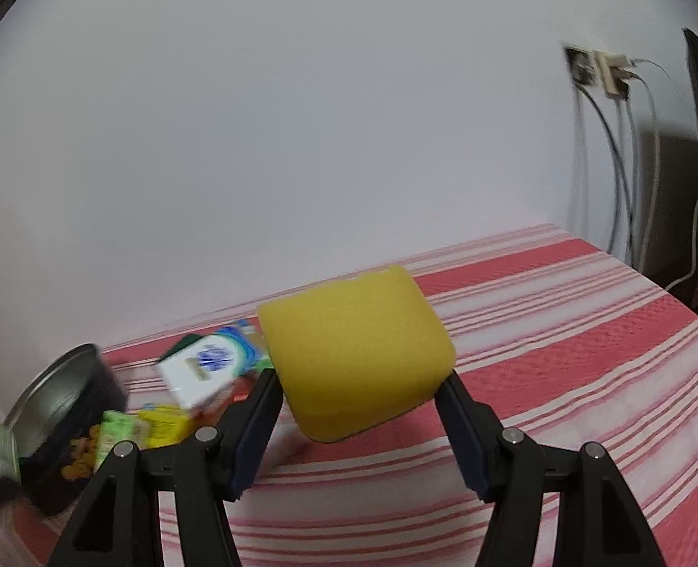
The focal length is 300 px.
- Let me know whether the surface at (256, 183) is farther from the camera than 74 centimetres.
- No
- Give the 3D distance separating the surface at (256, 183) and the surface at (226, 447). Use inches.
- 14 inches
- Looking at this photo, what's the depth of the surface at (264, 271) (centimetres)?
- 43 centimetres
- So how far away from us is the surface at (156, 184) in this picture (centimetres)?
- 35 centimetres
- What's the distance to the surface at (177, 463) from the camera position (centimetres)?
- 6 centimetres
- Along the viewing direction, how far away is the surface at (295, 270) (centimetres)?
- 43 centimetres
